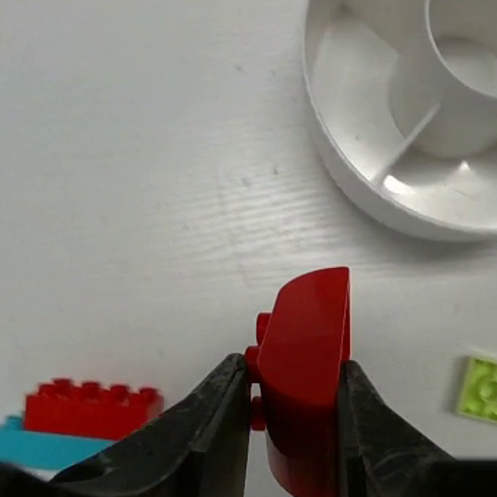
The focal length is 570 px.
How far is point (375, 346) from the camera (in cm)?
31.6
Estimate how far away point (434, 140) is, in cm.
25.6
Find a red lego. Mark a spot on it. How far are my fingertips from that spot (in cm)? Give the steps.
Where the fingertips would meet: at (294, 371), depth ≈ 14.9 cm
Red lego: at (87, 409), depth ≈ 28.8 cm
Forward = object depth − fingertip depth = 28.8 − 14.9 = 13.9 cm
Right of the fingertips ≈ -11.1 cm
Down from the fingertips ≈ 3.5 cm
Total distance = √(forward² + right² + down²) = √(13.9² + (-11.1)² + 3.5²) = 18.1 cm
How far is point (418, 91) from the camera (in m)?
0.23
